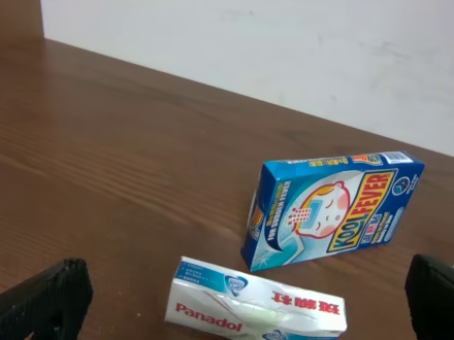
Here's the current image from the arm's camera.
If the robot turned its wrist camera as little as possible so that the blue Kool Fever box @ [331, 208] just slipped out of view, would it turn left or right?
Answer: left
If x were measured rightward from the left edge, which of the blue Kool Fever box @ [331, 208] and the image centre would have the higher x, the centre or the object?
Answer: the object
